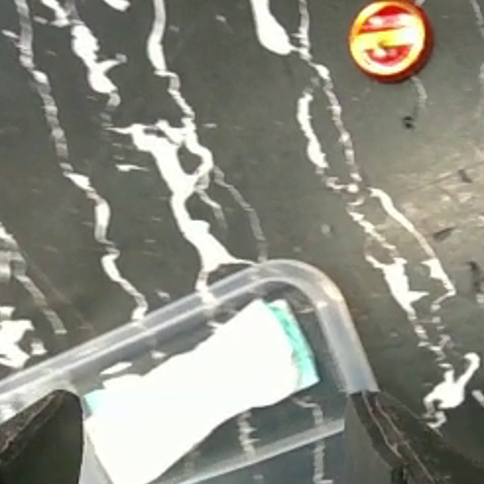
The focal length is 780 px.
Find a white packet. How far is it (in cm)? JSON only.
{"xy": [193, 394], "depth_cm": 28.7}
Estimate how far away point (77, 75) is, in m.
0.297
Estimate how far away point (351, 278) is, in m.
0.264
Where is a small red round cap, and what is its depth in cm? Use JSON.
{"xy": [388, 36], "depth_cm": 24.6}
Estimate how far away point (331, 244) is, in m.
0.265
